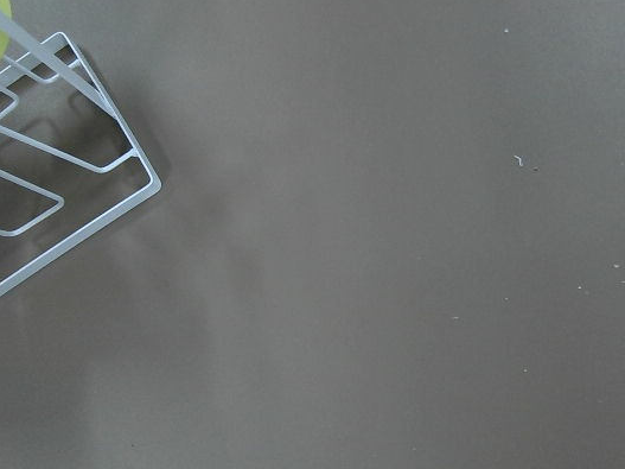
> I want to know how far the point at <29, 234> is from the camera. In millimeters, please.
372 mm
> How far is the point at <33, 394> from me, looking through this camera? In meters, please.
0.355 m
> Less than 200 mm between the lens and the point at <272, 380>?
nope
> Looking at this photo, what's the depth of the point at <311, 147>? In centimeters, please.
36.0 cm
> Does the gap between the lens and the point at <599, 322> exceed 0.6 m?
nope
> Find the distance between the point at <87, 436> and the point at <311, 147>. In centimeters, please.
23.1 cm
